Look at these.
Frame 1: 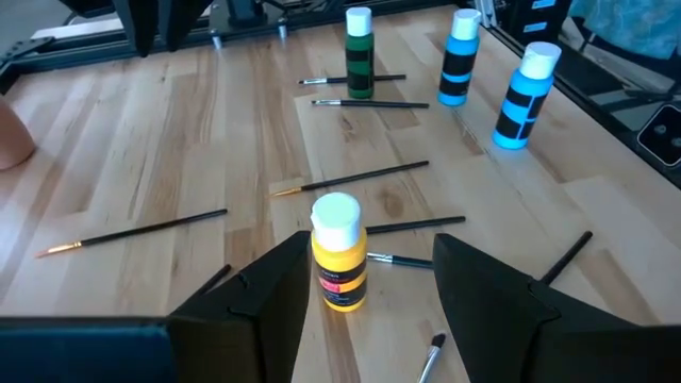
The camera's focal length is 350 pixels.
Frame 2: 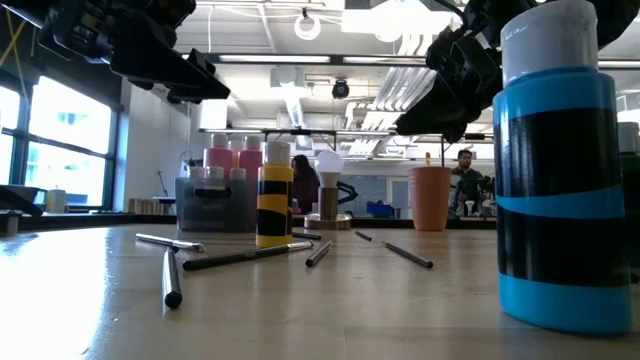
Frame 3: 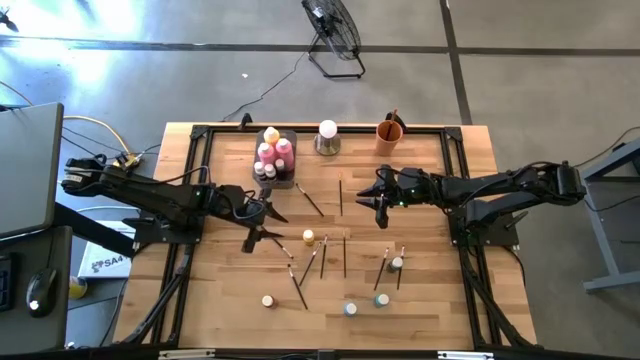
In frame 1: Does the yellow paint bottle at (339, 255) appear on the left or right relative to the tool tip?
Left.

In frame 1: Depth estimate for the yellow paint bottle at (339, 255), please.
195 mm.

